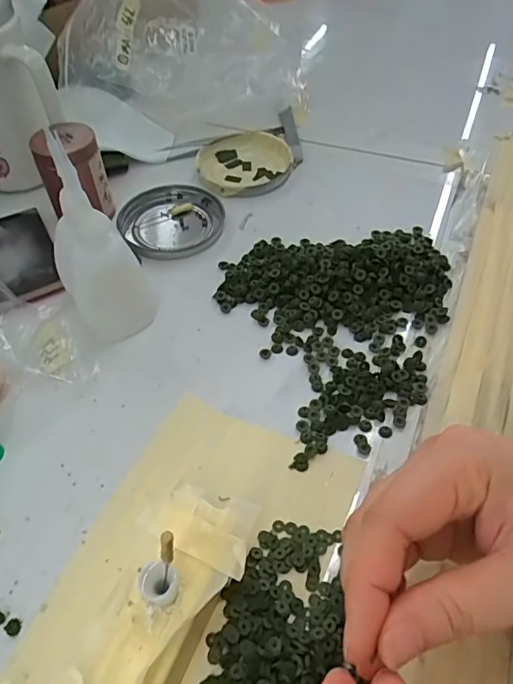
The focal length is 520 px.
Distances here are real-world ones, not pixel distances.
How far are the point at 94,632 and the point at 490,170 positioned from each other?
430mm

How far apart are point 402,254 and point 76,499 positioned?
24.8cm

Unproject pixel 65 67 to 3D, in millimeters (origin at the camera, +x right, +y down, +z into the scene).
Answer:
(-166, -238, 457)

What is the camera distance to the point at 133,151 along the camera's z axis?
46.0cm

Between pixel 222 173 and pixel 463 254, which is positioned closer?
pixel 463 254

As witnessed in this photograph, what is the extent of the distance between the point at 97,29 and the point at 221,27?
0.374 feet

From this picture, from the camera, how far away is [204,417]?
290 mm

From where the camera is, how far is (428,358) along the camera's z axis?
0.312 m

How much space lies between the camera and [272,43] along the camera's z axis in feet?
1.648

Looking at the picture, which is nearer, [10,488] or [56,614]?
[56,614]

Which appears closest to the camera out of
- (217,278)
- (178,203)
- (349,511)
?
(349,511)

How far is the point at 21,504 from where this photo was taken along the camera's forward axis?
0.852 feet

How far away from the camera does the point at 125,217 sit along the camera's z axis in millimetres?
403

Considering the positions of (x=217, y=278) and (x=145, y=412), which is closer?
(x=145, y=412)

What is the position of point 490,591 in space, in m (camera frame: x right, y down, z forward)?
(0.075, 0.080, 0.165)

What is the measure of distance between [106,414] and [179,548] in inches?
4.25

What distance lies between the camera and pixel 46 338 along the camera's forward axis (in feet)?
1.063

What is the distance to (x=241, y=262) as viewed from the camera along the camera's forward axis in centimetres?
37.2

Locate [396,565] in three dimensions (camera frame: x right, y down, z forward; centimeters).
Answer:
(4.5, 7.3, 16.7)

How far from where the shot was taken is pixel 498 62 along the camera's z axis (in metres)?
0.550

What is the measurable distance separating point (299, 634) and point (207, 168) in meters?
0.360

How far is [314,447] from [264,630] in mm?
92

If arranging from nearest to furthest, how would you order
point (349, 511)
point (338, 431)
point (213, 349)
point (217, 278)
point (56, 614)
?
1. point (56, 614)
2. point (349, 511)
3. point (338, 431)
4. point (213, 349)
5. point (217, 278)
